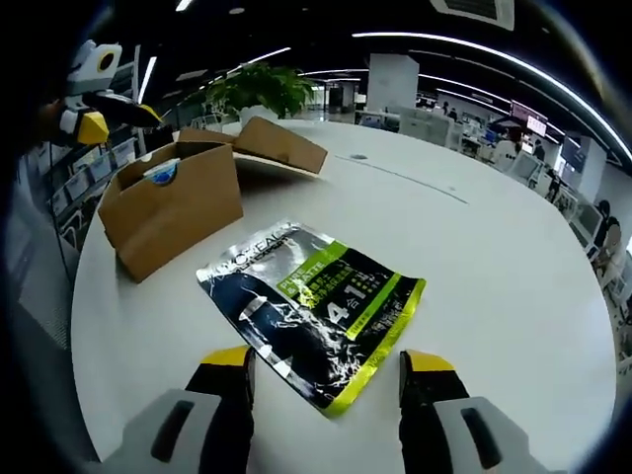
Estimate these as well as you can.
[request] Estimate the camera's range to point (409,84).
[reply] Approximately 361.4 centimetres.
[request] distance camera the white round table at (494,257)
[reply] Approximately 19.1 centimetres.
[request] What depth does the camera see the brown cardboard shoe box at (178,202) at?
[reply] Approximately 16.1 centimetres.
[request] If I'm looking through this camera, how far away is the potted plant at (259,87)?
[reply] Approximately 49.0 centimetres.
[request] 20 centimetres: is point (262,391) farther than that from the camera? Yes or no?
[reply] No.
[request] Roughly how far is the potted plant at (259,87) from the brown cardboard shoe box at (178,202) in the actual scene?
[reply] Approximately 59.3 centimetres.
